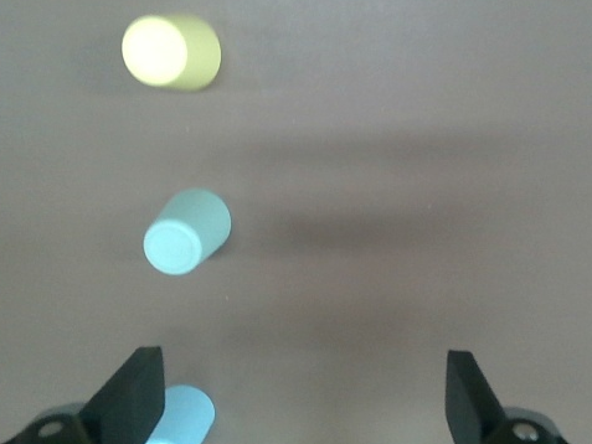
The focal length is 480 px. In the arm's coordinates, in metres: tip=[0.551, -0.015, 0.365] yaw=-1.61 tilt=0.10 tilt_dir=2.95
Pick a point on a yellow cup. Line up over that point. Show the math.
Yellow cup: at (171, 51)
Going straight down, the gripper lands at: (333, 171)
Gap right in the image ~ -0.133 m
Gap up in the image ~ 0.122 m
Image right, in the arm's axes = (cos(yaw), sin(yaw)) = (cos(-1.61), sin(-1.61)) = (-0.039, -0.999)
Image up, in the arm's axes = (-sin(yaw), cos(yaw)) = (0.999, -0.039)
Move = gap right * image right + gap up * image up = -0.133 * (-0.039, -0.999) + 0.122 * (0.999, -0.039) = (0.127, 0.128) m
Target = tip + move = (0.551, -0.015) + (0.127, 0.128) = (0.678, 0.113) m
Distance to move = sqrt(0.127**2 + 0.128**2) = 0.180 m
Lined up before the move (within 0.02 m)? 0.180 >= 0.02, so no
